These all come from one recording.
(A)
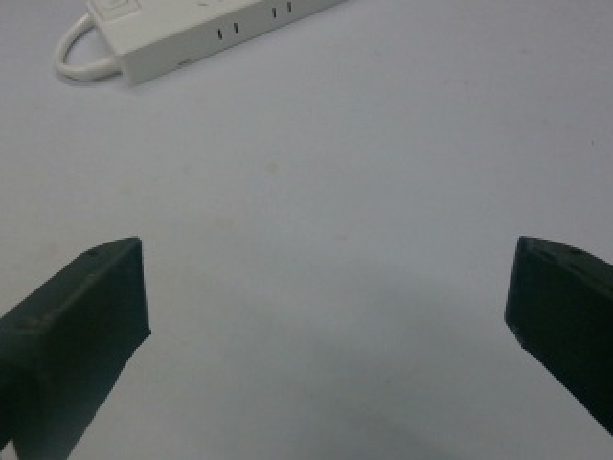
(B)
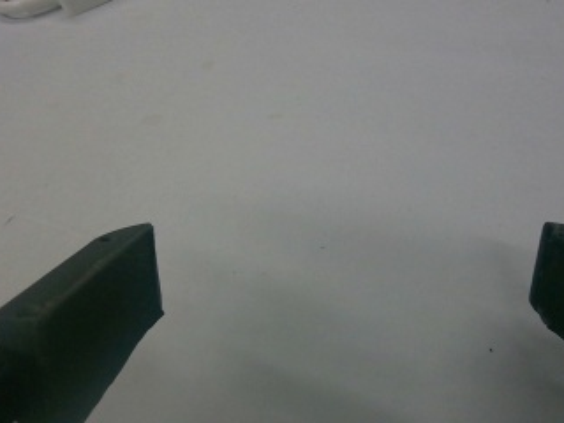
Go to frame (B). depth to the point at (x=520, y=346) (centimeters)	10
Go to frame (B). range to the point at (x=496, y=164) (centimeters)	13
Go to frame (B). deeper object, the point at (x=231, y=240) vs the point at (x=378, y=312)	point at (x=231, y=240)
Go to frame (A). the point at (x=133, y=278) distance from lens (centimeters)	9
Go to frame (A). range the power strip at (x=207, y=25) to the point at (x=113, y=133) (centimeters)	10
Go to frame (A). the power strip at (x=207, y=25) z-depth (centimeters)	28
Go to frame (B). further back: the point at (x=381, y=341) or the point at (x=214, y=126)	point at (x=214, y=126)
